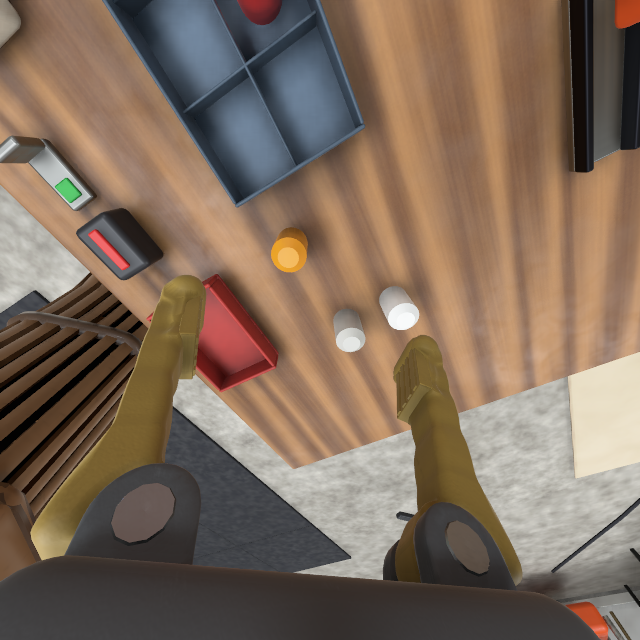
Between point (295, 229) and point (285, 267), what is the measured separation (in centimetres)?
5.0

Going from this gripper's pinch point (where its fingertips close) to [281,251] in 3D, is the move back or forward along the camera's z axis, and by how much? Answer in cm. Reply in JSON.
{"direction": "forward", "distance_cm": 9.4}

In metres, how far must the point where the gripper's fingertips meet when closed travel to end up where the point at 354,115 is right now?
0.180

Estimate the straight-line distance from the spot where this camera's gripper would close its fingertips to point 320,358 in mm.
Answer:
222

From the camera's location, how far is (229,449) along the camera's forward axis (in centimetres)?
164.6

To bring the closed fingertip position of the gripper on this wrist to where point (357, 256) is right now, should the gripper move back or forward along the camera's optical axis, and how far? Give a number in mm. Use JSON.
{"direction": "forward", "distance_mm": 149}

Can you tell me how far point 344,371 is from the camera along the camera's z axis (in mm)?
365

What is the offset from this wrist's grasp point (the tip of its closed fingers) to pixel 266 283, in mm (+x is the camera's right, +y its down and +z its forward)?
(-54, -46, 162)

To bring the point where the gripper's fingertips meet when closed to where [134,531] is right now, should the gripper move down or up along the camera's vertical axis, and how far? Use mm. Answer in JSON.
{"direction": "down", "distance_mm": 29}

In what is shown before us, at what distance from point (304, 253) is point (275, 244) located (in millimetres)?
26

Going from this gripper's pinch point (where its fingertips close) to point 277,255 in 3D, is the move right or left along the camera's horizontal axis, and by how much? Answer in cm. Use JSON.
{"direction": "left", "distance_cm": 3.2}

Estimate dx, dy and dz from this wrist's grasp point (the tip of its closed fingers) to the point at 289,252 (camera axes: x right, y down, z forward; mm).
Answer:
(-21, -64, 95)

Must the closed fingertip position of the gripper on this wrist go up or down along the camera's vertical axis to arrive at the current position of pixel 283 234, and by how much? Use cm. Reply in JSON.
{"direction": "up", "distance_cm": 8.4}

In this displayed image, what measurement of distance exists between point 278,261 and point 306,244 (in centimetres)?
3.8

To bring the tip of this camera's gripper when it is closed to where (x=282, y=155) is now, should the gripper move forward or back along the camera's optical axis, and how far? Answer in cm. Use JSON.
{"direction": "forward", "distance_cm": 9.7}

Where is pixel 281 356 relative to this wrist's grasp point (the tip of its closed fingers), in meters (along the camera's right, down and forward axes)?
(-0.045, 0.043, 0.214)

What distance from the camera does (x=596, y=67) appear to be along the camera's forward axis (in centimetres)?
20.5

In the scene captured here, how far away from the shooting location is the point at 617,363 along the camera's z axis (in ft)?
4.405

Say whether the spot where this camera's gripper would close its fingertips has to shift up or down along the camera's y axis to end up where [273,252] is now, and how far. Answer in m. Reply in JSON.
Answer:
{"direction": "up", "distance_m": 0.065}

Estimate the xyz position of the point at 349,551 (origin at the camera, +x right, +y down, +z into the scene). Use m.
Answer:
(0.271, 2.127, 2.441)
